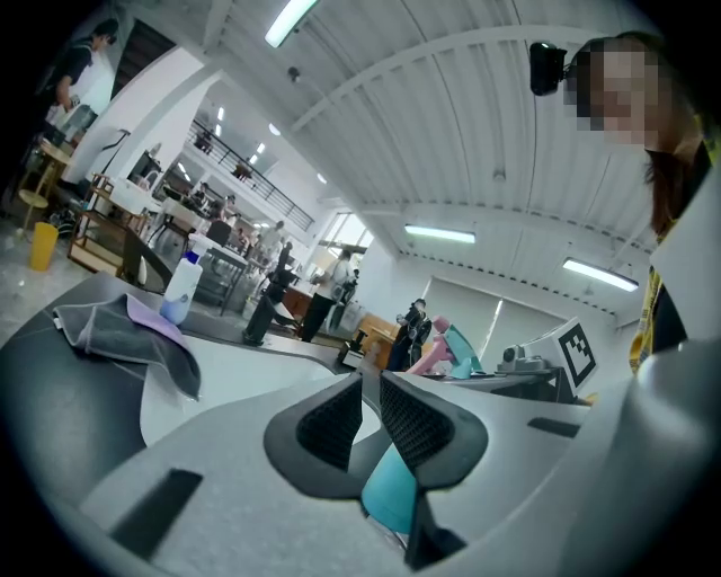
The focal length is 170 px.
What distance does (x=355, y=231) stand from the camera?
516.7 centimetres

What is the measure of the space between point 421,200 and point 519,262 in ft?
6.714

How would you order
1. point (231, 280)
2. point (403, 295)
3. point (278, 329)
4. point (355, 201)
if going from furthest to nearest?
point (403, 295) > point (355, 201) > point (278, 329) > point (231, 280)

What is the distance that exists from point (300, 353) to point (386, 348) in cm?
351.7

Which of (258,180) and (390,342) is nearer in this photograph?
(390,342)

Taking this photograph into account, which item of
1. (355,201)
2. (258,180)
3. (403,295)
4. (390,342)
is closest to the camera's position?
(355,201)

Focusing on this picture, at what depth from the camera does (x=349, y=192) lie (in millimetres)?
2918

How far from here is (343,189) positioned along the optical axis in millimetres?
2817

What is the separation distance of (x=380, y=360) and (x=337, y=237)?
3.963m

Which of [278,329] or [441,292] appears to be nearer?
[278,329]

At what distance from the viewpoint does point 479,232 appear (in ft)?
7.859

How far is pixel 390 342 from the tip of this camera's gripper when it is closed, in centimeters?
376.8

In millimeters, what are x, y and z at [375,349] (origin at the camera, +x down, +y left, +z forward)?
(1438, -260, 3823)

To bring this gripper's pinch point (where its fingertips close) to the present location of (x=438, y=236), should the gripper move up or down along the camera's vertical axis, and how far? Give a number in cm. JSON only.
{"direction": "up", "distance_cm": 87.0}

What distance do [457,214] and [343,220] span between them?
4.233 metres

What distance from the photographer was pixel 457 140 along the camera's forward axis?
1.291m

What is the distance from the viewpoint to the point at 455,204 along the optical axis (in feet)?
7.073

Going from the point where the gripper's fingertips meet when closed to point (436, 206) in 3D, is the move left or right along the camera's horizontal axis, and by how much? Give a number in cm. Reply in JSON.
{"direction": "right", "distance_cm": 108.9}

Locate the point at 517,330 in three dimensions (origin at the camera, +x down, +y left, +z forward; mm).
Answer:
(887, -3184, 2790)

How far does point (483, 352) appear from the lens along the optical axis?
301.4 centimetres

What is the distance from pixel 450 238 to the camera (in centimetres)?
236.9

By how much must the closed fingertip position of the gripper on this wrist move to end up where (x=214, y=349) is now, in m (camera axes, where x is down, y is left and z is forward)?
(0.077, 0.323, 0.169)

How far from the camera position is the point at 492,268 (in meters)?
3.038

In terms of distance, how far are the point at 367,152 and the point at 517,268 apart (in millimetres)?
3252

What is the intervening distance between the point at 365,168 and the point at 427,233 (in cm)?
143.5

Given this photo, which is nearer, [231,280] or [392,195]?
[231,280]

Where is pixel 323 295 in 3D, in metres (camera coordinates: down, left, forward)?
(0.096, 0.512, 2.109)
